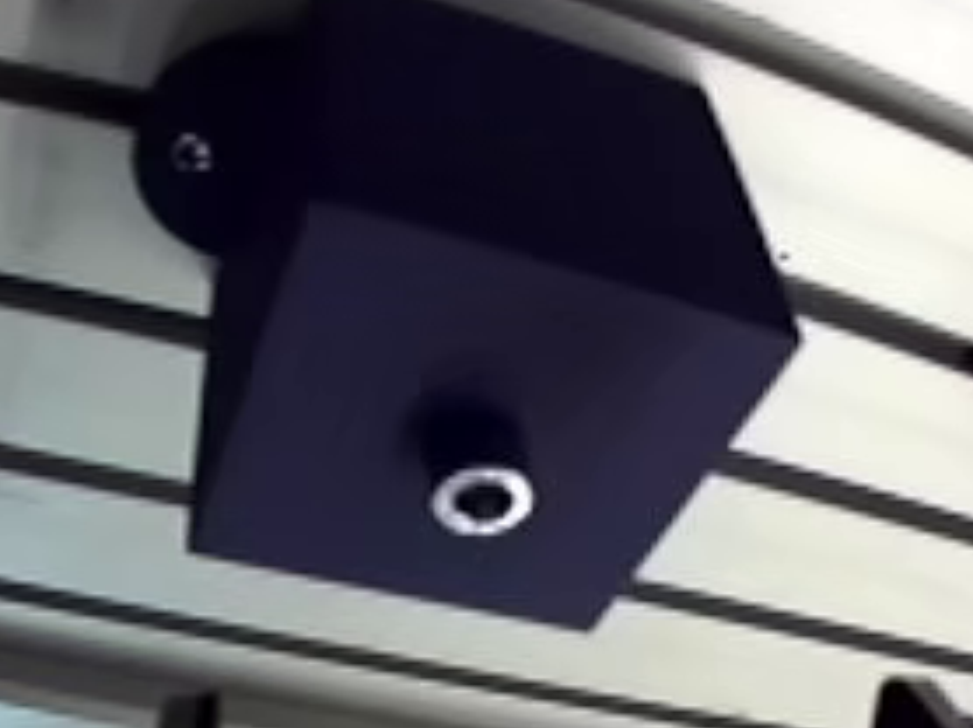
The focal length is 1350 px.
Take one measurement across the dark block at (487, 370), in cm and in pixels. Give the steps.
Physical size ≈ 9.7 cm
Endpoints: (422, 595), (581, 54)
Apparent size = sqrt((581 - 422)^2 + (595 - 54)^2) = 564 px
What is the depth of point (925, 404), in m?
0.285
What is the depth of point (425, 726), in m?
0.390
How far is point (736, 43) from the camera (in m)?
0.223
